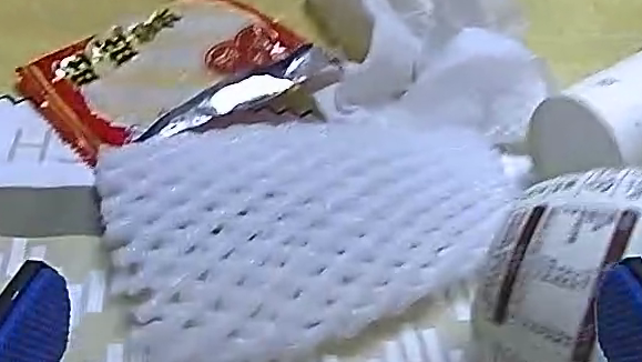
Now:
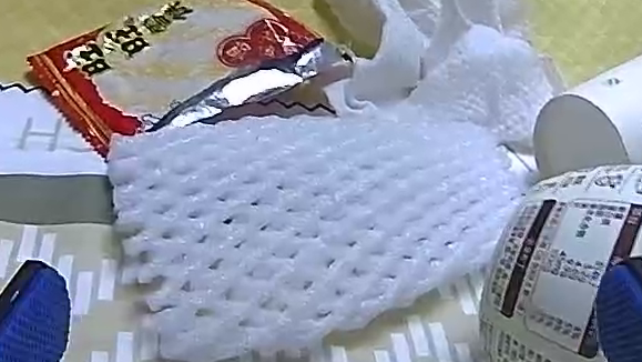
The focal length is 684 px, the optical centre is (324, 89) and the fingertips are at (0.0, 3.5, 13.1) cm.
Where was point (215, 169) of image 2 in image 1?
[203, 178]
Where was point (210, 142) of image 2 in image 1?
[198, 151]
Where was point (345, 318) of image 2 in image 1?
[336, 326]
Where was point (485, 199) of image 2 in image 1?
[477, 203]
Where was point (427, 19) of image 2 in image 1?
[419, 21]
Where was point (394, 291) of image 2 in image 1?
[385, 299]
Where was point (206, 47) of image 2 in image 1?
[195, 54]
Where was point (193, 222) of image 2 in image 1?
[181, 233]
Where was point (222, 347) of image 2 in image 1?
[211, 358]
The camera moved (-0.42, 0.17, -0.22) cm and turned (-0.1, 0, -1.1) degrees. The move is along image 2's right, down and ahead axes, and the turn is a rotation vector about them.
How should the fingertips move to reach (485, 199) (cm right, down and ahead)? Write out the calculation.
Same point in image 1: (477, 203)
Lens distortion: too large to triangulate
Depth by eye ≈ 23.5 cm
Right of the camera ≈ 5.7 cm
Down from the camera ≈ 3.9 cm
From the fingertips = (right, down, depth) - fingertips = (5.7, 3.9, 23.5) - (0.0, 3.5, 13.1) = (5.7, 0.4, 10.4) cm
Would the fingertips close on that exact spot? no
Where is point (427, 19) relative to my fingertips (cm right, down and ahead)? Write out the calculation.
Same point in image 1: (419, 21)
Lens distortion: small
Corrected for the turn = (419, 21) rotated by (0.1, 0, 1.1) degrees = (420, 22)
Disparity in x = 420 - 427 = -7 px, too small to triangulate
Depth by eye ≈ 29.8 cm
Right of the camera = (x - centre x) * depth / focal length = (427 - 324) * 29.8 / 684 = 4.5 cm
Down from the camera = (y - centre y) * depth / focal length = (19 - 89) * 29.8 / 684 = -3.0 cm
From the fingertips = (right, down, depth) - fingertips = (4.5, -3.0, 29.8) - (0.0, 3.5, 13.1) = (4.5, -6.5, 16.7) cm
Would the fingertips close on that exact spot? no
